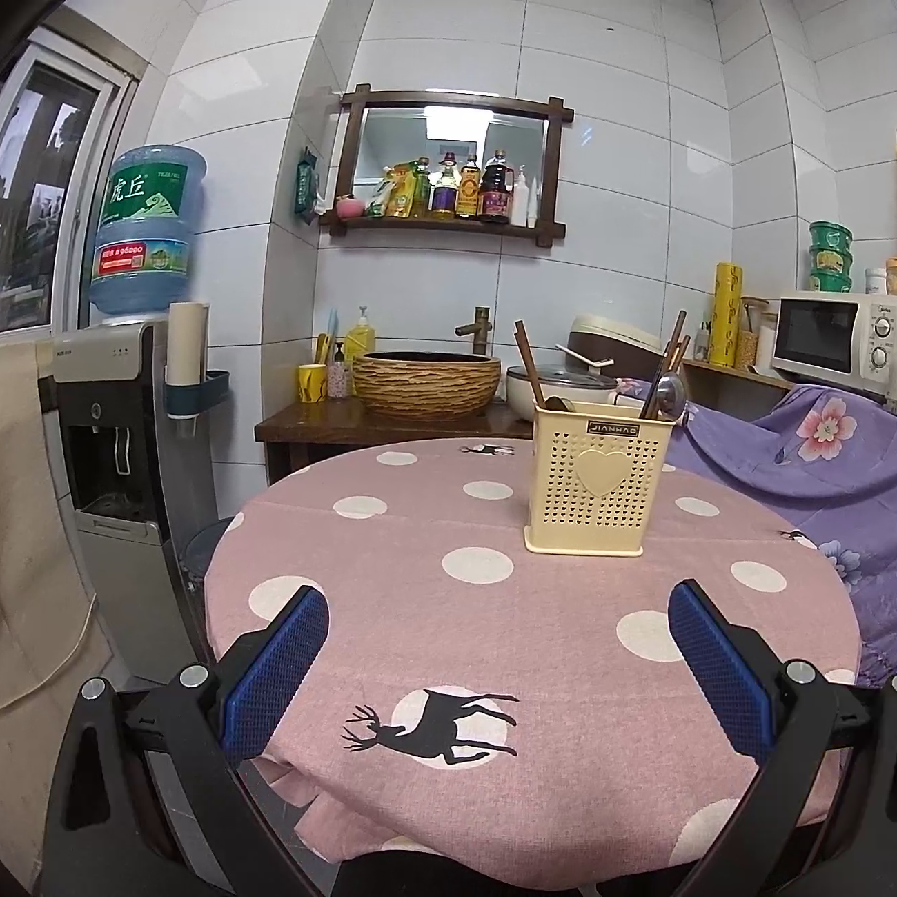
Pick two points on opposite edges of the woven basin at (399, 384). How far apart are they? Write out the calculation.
Physical size ≈ 34.5 cm
Opposite edges: (354, 383), (496, 388)
Size in pixels = sqrt((496 - 354)^2 + (388 - 383)^2) = 142 px
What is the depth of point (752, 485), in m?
0.795
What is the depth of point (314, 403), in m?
1.112
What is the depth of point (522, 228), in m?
1.142
